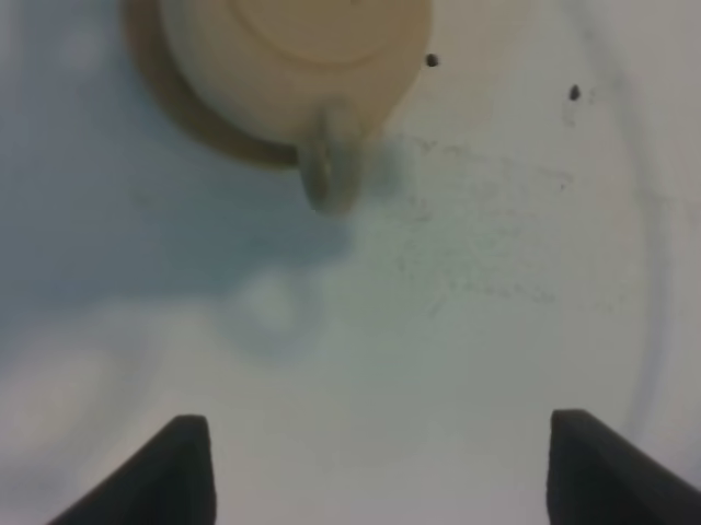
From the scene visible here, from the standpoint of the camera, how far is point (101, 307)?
24.3cm

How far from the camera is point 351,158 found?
0.21m

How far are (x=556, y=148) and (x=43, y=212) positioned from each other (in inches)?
8.48

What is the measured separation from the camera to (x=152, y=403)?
0.25 meters

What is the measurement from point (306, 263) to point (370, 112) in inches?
2.88

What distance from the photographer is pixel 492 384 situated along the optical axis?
11.66 inches

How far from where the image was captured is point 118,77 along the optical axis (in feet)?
0.80

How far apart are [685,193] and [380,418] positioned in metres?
0.19

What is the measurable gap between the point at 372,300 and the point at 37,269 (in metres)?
0.13

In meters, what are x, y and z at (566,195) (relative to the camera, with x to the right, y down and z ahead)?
(0.100, -0.029, 0.306)

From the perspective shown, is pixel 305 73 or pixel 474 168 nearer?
pixel 305 73

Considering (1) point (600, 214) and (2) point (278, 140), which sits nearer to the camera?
(2) point (278, 140)

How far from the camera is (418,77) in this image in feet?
0.92

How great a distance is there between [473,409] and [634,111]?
160 mm

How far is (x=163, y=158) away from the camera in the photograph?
0.25 meters

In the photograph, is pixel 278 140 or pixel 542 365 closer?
pixel 278 140

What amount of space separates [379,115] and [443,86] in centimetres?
7.0

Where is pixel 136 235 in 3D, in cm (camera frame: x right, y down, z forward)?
(-7.8, -0.9, 24.6)

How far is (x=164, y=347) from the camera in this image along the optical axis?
251 millimetres

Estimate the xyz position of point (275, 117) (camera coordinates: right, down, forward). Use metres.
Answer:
(-0.023, -0.045, 0.211)

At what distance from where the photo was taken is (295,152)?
0.26 meters
